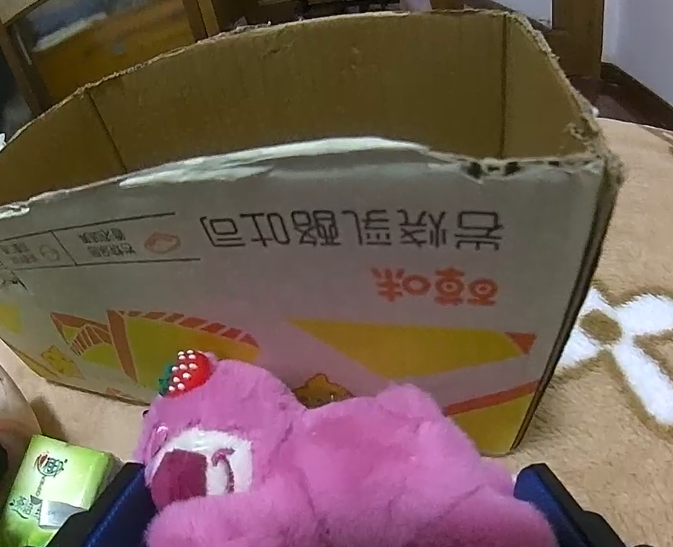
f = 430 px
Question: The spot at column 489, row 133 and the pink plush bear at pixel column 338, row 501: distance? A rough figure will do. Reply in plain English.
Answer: The distance from the spot at column 489, row 133 to the pink plush bear at pixel column 338, row 501 is 0.18 m.

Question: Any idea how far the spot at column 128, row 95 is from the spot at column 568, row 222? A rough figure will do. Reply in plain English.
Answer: Measured point to point, the spot at column 128, row 95 and the spot at column 568, row 222 are 0.24 m apart.

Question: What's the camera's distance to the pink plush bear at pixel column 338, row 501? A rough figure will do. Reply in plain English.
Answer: The image puts the pink plush bear at pixel column 338, row 501 at a depth of 0.07 m.

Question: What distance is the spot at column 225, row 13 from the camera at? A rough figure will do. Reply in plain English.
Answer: The distance between the lens and the spot at column 225, row 13 is 1.09 m.

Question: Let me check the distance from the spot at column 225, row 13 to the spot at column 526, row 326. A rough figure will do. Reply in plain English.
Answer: Taking depth into account, the spot at column 225, row 13 and the spot at column 526, row 326 are 1.34 m apart.

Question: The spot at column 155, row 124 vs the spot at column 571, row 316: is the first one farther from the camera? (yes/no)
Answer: Yes.

